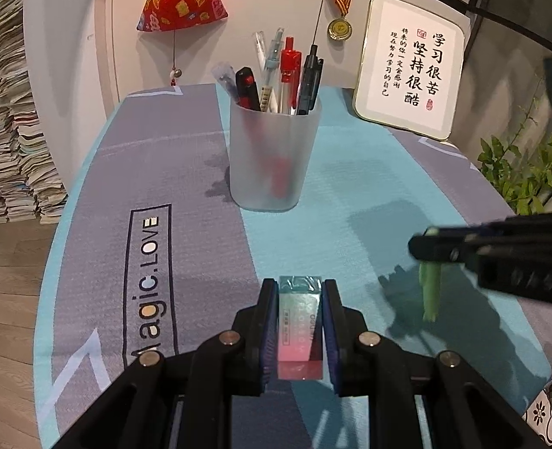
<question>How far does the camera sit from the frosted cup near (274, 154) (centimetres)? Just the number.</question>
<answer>19.0</answer>
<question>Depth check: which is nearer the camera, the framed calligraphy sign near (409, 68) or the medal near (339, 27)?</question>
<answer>framed calligraphy sign</answer>
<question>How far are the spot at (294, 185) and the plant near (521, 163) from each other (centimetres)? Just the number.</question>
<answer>80.6</answer>
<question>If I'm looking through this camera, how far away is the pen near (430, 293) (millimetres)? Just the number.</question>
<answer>154</answer>
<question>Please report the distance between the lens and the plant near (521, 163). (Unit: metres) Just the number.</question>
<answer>0.530</answer>
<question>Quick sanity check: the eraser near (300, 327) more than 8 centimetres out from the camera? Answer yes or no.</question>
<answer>Yes.</answer>
